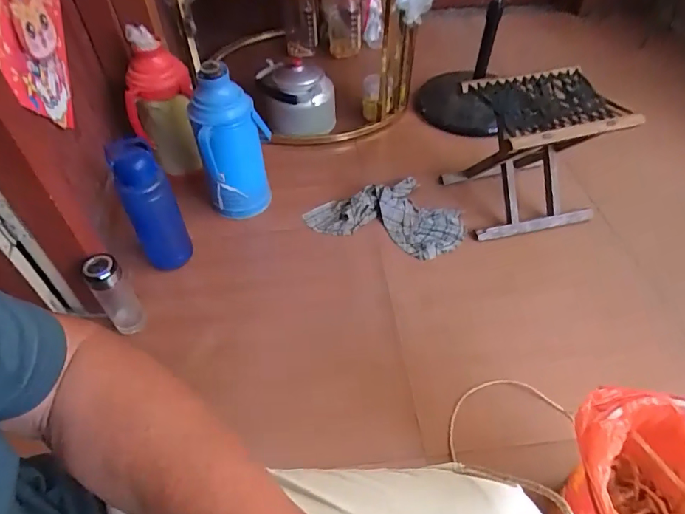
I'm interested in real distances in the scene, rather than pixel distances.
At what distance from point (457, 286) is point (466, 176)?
37.1cm

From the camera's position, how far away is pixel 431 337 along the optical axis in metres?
1.03

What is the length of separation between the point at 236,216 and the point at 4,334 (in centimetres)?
94.1

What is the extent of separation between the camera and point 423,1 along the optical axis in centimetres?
123.2

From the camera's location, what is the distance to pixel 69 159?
0.92 meters

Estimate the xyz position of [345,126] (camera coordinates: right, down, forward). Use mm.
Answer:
(10, -410, 1467)

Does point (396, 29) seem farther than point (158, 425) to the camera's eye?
Yes

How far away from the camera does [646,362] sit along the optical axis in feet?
3.21

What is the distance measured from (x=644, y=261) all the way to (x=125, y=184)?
1161 mm

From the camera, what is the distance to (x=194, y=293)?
111.7 centimetres

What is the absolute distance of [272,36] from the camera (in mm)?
1733

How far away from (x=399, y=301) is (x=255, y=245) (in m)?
0.40

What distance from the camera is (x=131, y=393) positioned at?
302 millimetres

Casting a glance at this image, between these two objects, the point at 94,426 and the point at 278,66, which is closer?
the point at 94,426

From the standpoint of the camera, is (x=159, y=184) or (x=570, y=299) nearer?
(x=159, y=184)

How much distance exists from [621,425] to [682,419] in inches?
3.81

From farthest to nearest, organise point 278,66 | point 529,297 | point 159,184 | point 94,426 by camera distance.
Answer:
1. point 278,66
2. point 529,297
3. point 159,184
4. point 94,426

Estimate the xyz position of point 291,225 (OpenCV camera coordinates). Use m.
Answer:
(-0.130, -0.081, 1.197)

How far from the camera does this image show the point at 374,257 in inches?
44.53

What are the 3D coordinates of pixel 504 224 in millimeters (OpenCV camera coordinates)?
(409, -83, 1177)

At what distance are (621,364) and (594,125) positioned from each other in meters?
0.51

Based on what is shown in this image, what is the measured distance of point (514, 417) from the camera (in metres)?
0.89

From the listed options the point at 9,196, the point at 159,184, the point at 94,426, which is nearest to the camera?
the point at 94,426
